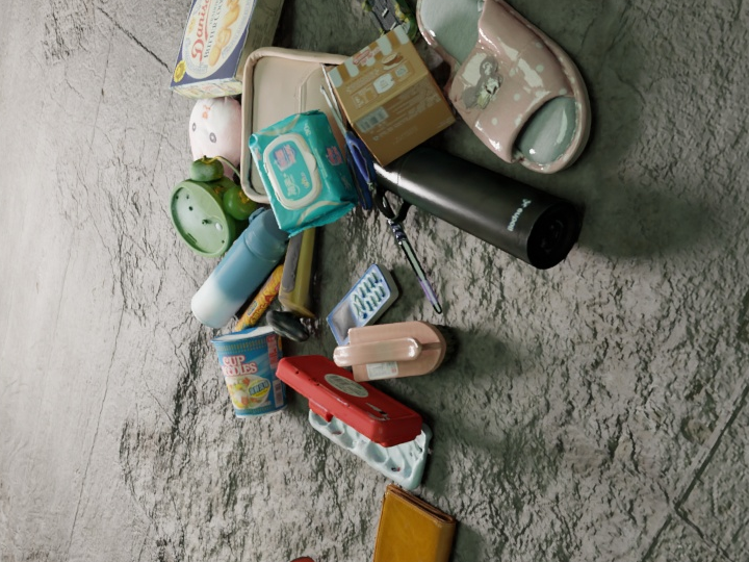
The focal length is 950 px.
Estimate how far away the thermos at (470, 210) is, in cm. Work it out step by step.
Edges: (376, 165), (564, 258)
Actual span parallel to the image plane ≈ 21.2 cm
Span in pixels = √((564 - 376)² + (258 - 165)²) = 210 px
Depth = focal length · actual span / span in pixels = 950 · 21.2 / 210 = 95.9 cm
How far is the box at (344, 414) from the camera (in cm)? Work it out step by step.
Edges: (277, 365), (426, 462)
Actual span parallel to the image plane ≈ 20.8 cm
Span in pixels = √((426 - 277)² + (462 - 365)²) = 178 px
Depth = focal length · actual span / span in pixels = 950 · 20.8 / 178 = 111.0 cm
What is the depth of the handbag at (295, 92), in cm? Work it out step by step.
Edges: (268, 46), (268, 203)
Actual span parallel to the image plane ≈ 18.7 cm
Span in pixels = 203 - 46 = 157 px
Depth = focal length · actual span / span in pixels = 950 · 18.7 / 157 = 113.2 cm
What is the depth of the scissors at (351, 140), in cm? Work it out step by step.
Edges: (329, 67), (374, 210)
Actual span parallel to the image plane ≈ 16.3 cm
Span in pixels = √((374 - 329)² + (210 - 67)²) = 150 px
Depth = focal length · actual span / span in pixels = 950 · 16.3 / 150 = 103.2 cm
